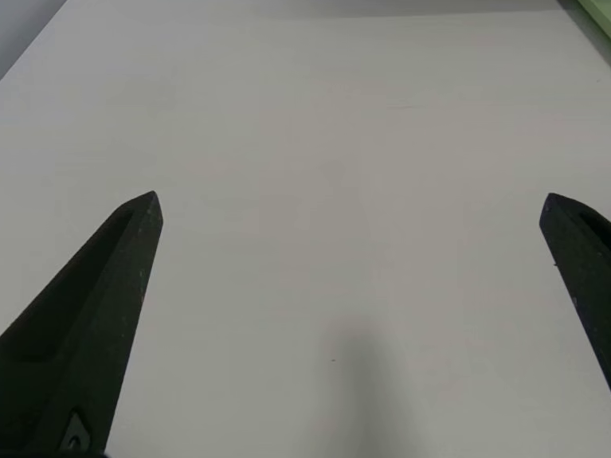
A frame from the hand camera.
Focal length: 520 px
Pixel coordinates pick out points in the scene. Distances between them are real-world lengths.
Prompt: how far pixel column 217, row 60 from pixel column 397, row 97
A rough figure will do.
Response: 5 in.

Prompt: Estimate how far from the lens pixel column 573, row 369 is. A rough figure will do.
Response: 7 in.

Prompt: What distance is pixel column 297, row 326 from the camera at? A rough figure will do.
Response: 8 in.

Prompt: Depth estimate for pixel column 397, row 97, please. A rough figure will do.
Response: 13 in.

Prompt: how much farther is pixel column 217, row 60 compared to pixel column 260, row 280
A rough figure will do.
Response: 6 in.

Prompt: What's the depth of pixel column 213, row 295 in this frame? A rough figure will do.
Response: 9 in.

